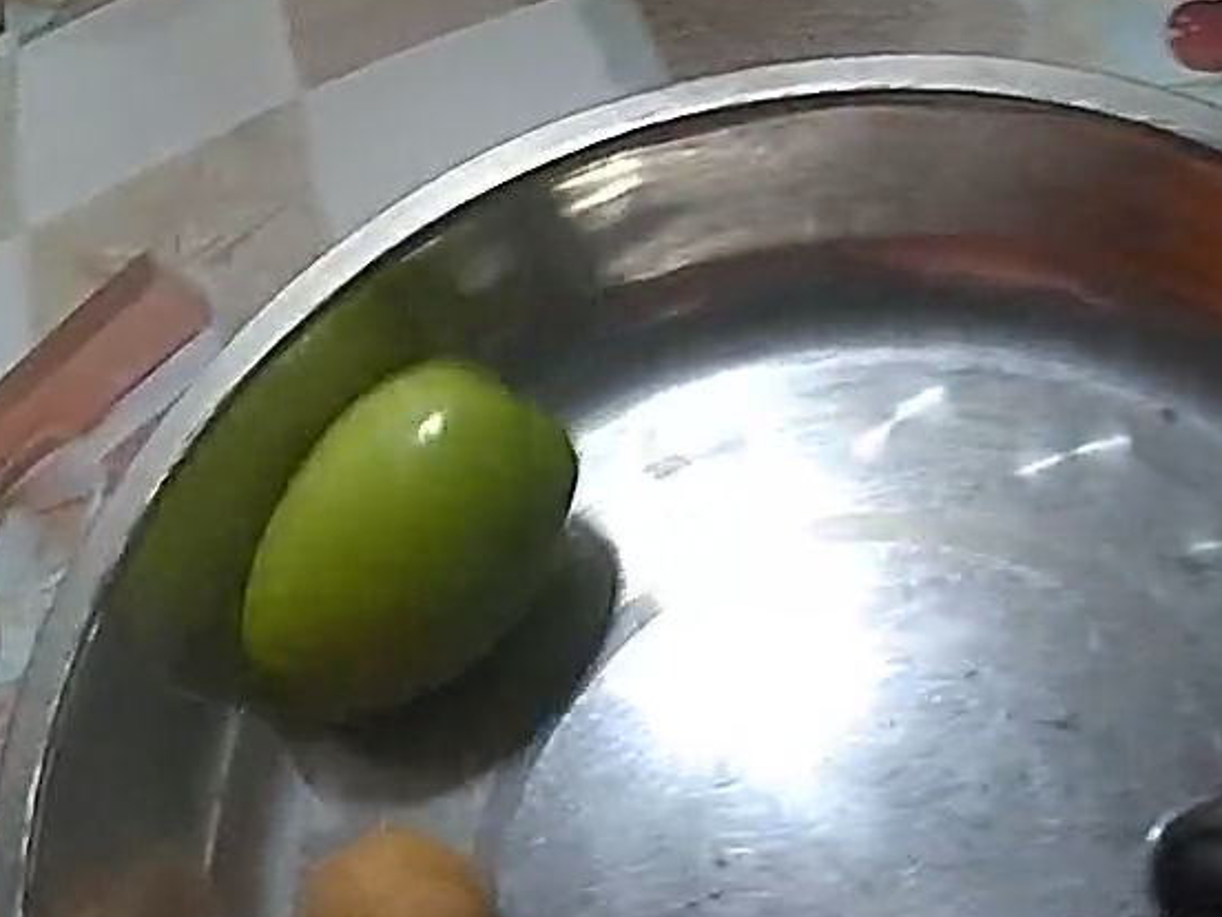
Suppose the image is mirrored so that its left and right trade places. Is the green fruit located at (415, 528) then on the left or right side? right
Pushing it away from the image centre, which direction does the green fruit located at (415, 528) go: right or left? left
